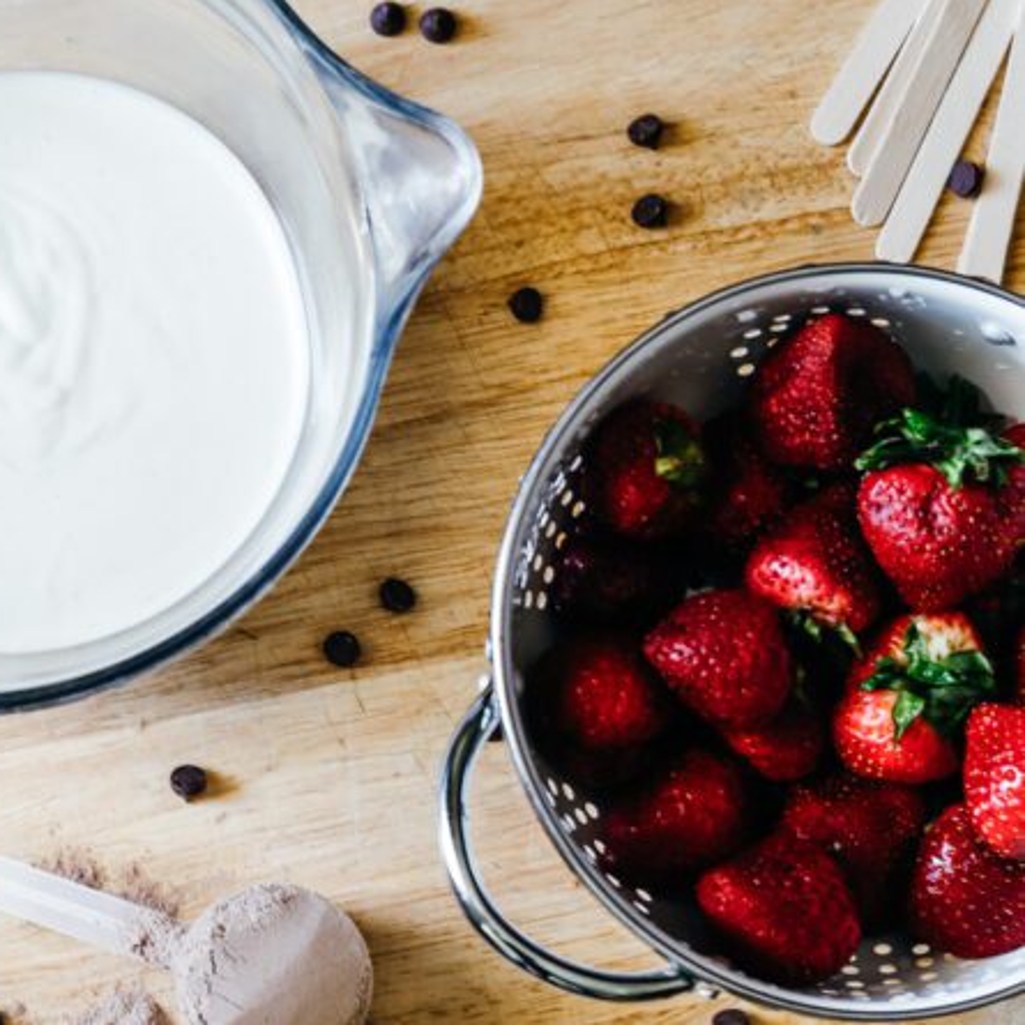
please estimate depth for the wooden popsicle stick at (910, 51)
a) 16.3 centimeters
b) 34.2 centimeters
c) 71.7 centimeters
c)

Guess how far point (67, 553) is from the lens.
a) 156.6 centimeters
b) 236.8 centimeters
c) 103.5 centimeters
d) 68.5 centimeters
d)

does the camera sit more than 40 centimeters from the red strawberry at (784, 908)
a) Yes
b) No
a)

